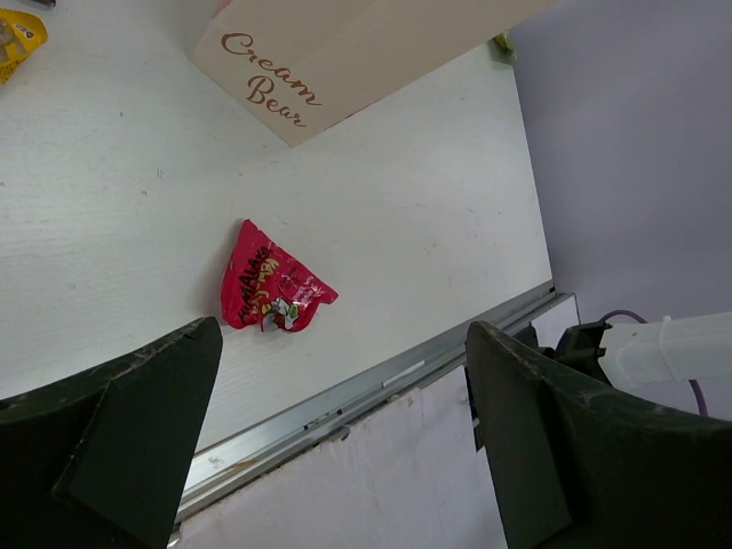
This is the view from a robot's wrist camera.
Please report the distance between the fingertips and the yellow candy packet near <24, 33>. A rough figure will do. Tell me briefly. I estimate 26 cm.
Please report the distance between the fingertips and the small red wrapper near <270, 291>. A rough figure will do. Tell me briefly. I estimate 21 cm.
